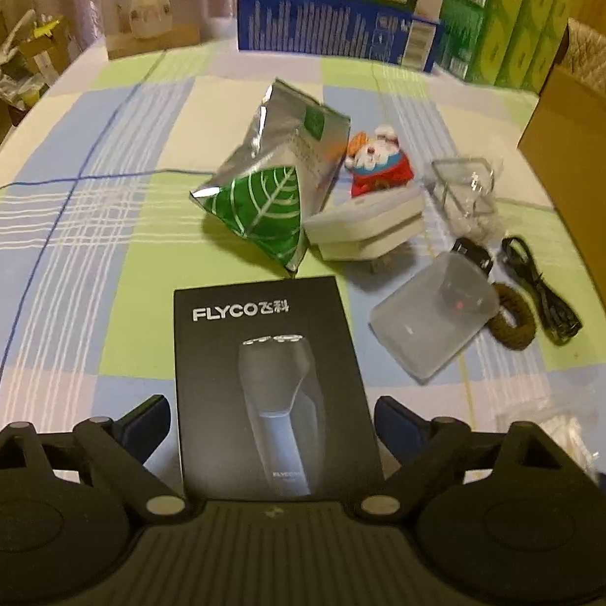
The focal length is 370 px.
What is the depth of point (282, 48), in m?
0.407
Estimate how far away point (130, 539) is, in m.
0.050
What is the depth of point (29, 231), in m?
0.244
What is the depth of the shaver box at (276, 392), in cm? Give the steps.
Real span ~ 7.3 cm
Opposite edges: (176, 402), (362, 384)
Span in pixels = sqrt((362 - 176)**2 + (402 - 384)**2) = 187 px
Distance = focal length * real span / span in pixels = 370 * 7.3 / 187 = 14.4 cm
